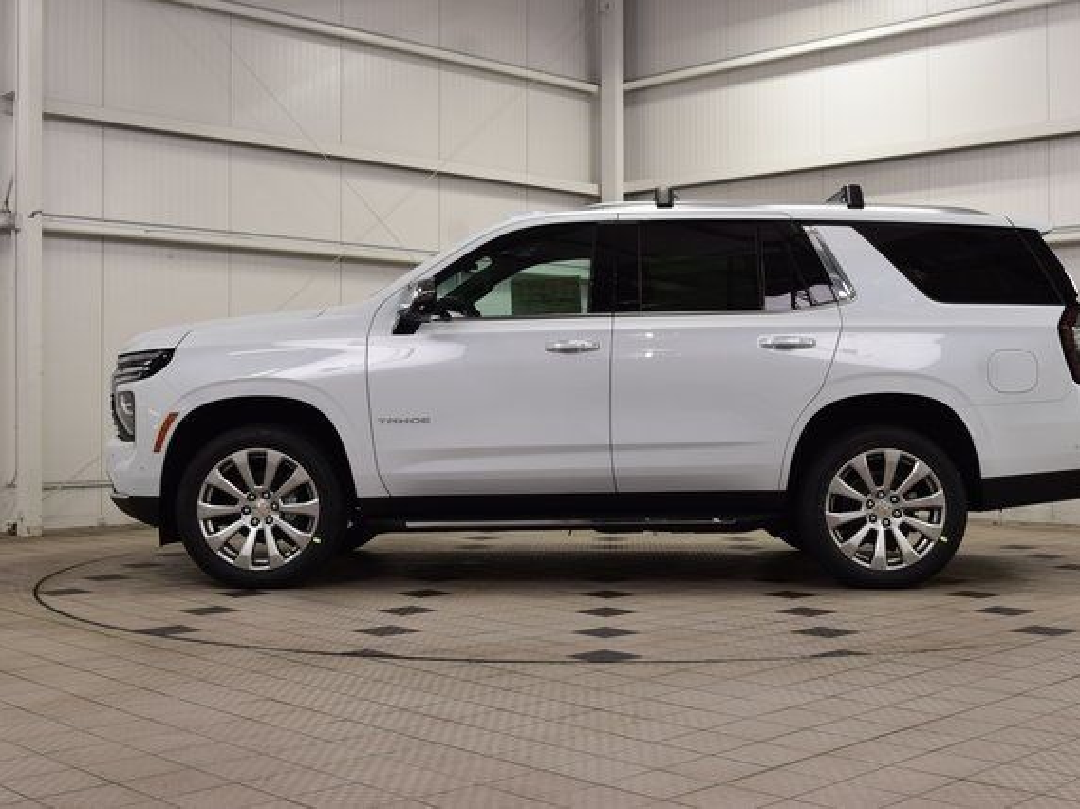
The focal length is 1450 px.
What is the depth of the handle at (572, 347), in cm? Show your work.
Edges: (545, 349), (600, 345)
Actual span ≈ 27.3 cm
Apparent span = sqrt((600 - 545)^2 + (349 - 345)^2) = 55 px
Depth = focal length * actual span / apparent span = 1450 * 27.3 / 55 = 719.7 cm
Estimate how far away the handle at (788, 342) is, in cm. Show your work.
Edges: (759, 343), (816, 343)
Actual span ≈ 27.9 cm
Apparent span = 816 - 759 = 57 px
Depth = focal length * actual span / apparent span = 1450 * 27.9 / 57 = 709.7 cm
